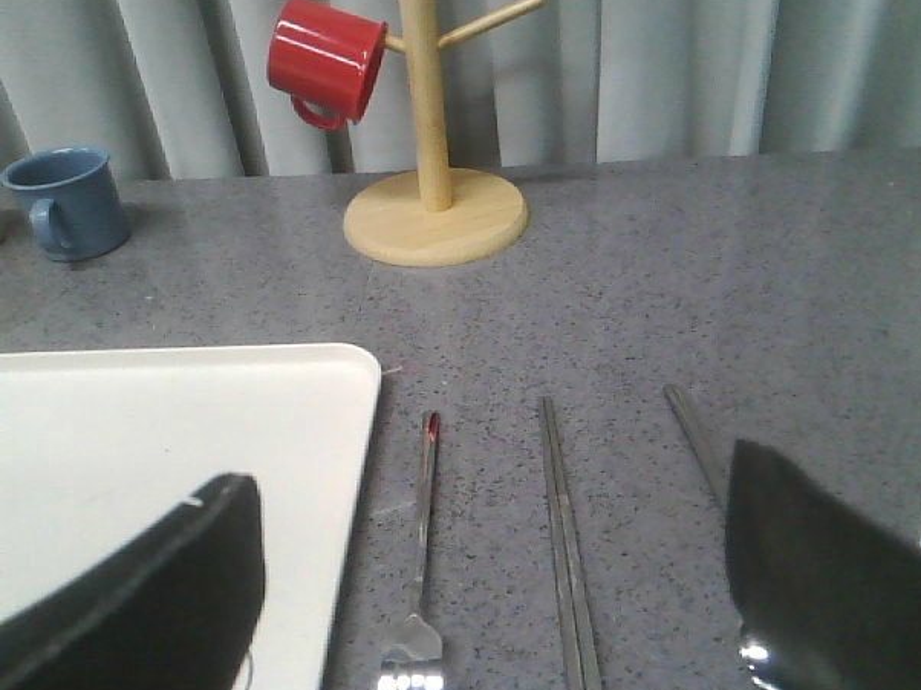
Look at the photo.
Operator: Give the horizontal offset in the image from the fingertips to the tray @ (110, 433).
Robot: The lateral offset of the tray @ (110, 433) from the gripper fingertips is 0.214 meters to the left.
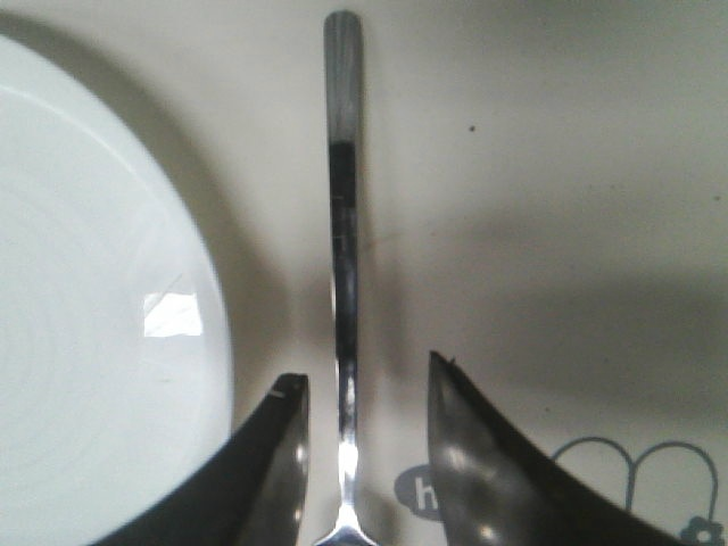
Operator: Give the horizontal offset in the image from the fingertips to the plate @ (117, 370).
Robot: The lateral offset of the plate @ (117, 370) from the gripper fingertips is 0.075 meters to the left.
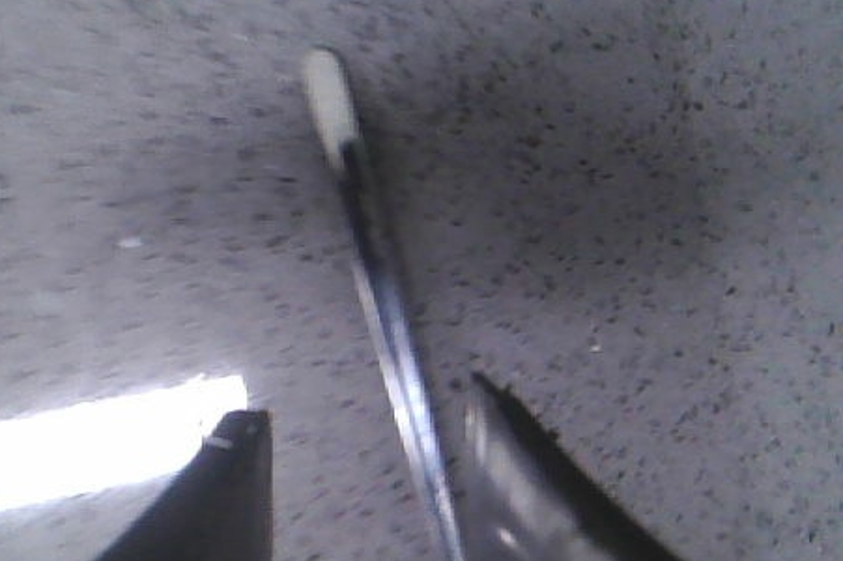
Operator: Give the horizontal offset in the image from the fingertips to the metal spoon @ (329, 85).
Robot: The lateral offset of the metal spoon @ (329, 85) from the gripper fingertips is 0.011 meters to the left.
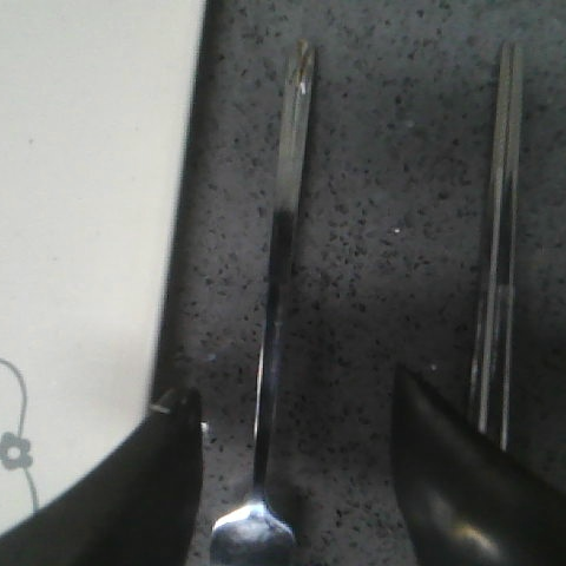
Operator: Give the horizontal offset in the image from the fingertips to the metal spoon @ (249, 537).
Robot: The lateral offset of the metal spoon @ (249, 537) from the gripper fingertips is 0.015 meters to the left.
